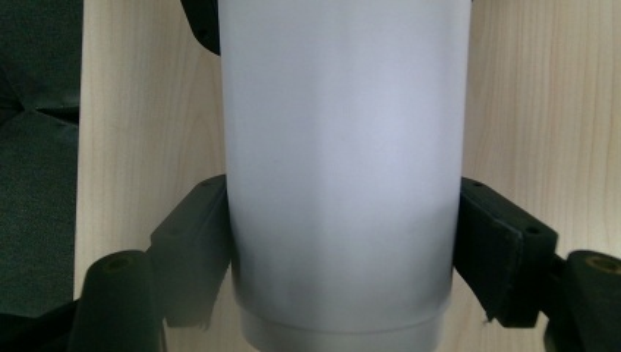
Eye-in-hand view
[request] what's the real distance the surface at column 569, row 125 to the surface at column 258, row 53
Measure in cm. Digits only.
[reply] 26.5
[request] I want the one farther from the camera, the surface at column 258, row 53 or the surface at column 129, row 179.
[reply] surface at column 129, row 179
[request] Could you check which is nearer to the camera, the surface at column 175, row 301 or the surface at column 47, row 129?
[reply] surface at column 175, row 301
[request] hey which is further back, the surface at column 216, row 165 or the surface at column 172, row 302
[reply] surface at column 216, row 165
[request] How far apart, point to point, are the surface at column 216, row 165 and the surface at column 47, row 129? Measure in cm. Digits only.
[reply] 20.0
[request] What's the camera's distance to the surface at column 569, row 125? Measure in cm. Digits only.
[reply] 23.6
